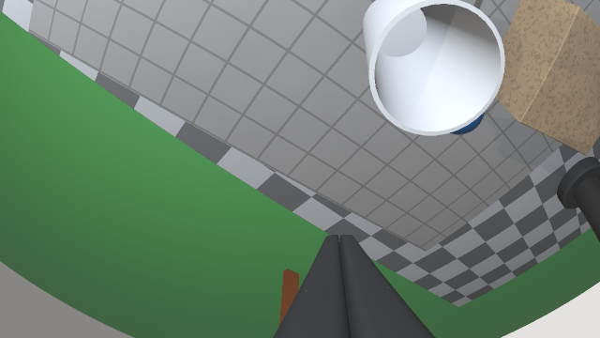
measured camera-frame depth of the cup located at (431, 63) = 21.6 centimeters
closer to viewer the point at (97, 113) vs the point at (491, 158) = the point at (491, 158)
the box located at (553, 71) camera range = 16.9 centimeters
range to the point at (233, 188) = 143.9 centimeters
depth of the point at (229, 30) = 23.8 centimeters
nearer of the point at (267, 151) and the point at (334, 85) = the point at (334, 85)
